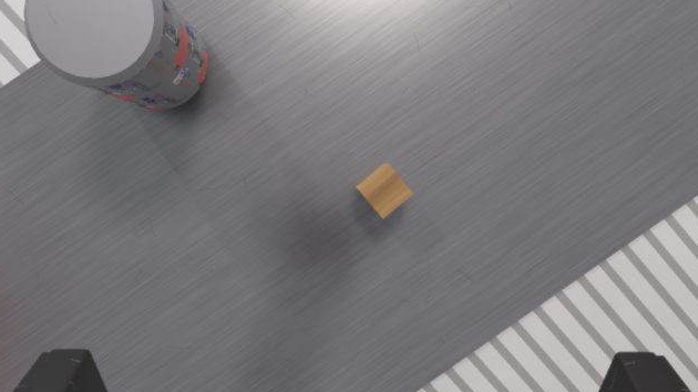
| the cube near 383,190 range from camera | 36 cm |
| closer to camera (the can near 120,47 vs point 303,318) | the can near 120,47 |
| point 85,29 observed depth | 26 cm |
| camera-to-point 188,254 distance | 38 cm |
